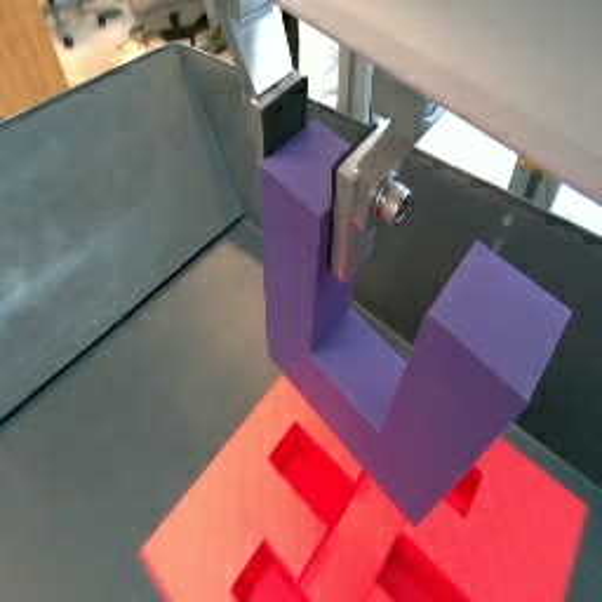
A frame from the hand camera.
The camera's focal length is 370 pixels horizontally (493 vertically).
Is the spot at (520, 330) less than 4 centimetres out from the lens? Nope
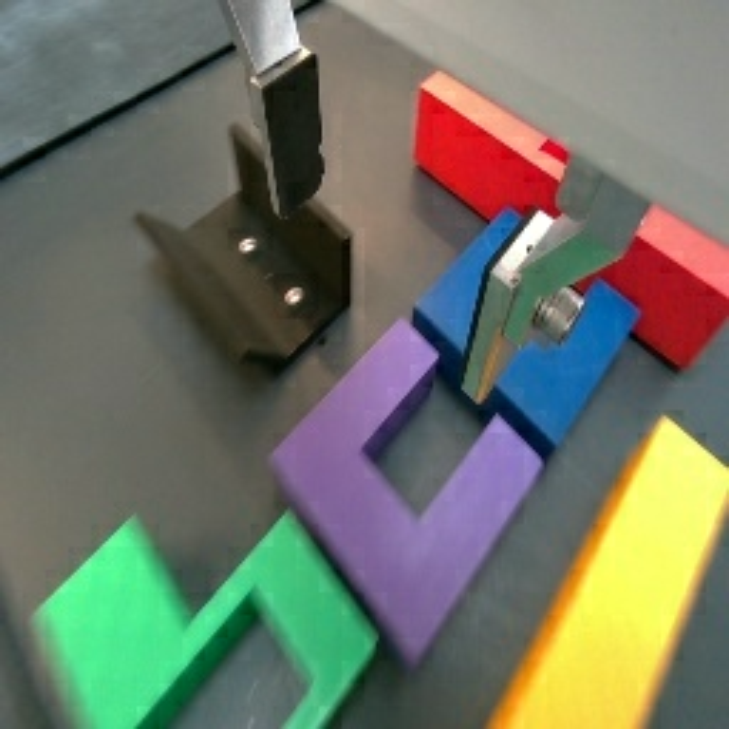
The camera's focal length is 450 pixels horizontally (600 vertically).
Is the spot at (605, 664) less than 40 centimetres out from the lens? Yep
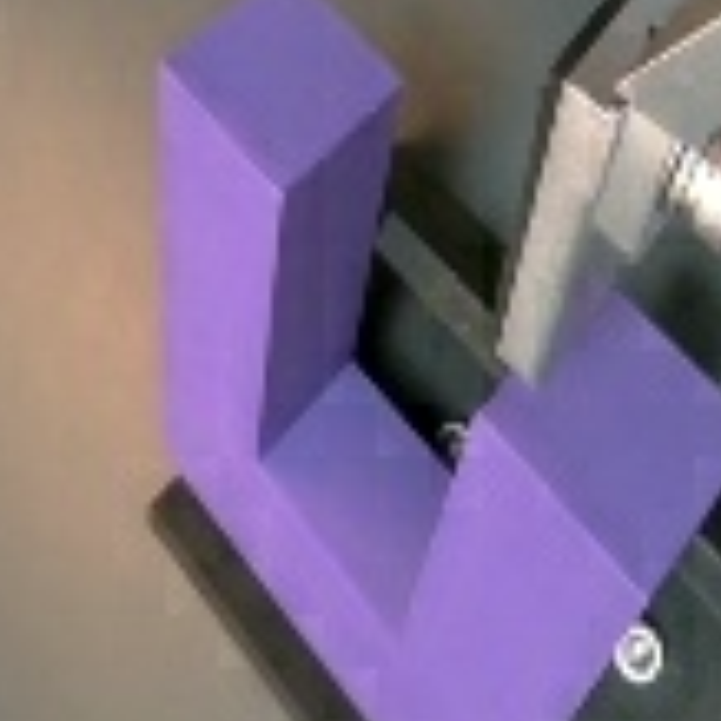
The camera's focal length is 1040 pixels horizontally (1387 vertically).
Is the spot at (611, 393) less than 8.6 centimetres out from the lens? Nope
